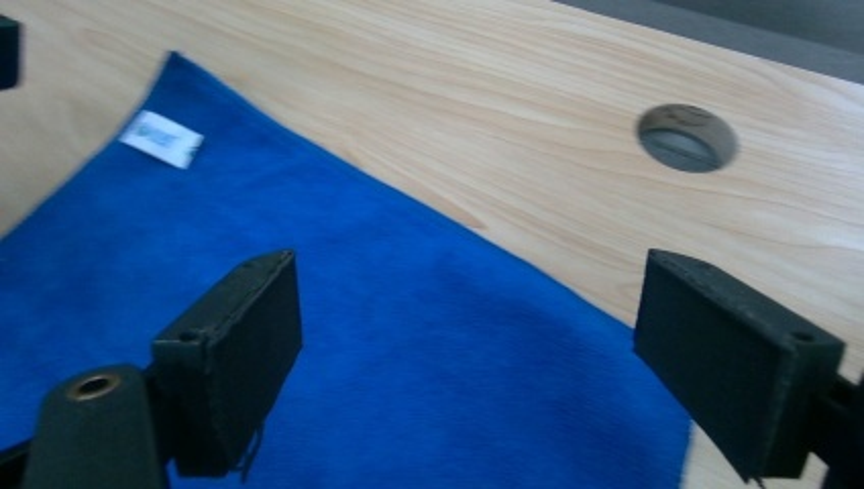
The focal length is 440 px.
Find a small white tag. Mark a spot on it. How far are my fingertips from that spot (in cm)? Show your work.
Where the fingertips would meet: pixel (465, 278), depth ≈ 11.2 cm
Small white tag: pixel (153, 135), depth ≈ 23.1 cm
Ahead = object depth − fingertip depth = 23.1 − 11.2 = 11.9 cm
Right of the fingertips ≈ -15.5 cm
Down from the fingertips ≈ -6.6 cm
Total distance = √(ahead² + right² + down²) = √(11.9² + (-15.5)² + (-6.6)²) = 20.6 cm
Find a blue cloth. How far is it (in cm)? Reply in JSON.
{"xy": [469, 382], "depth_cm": 16.7}
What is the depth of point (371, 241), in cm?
20.3
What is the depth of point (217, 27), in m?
0.308
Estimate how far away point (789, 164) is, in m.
0.216
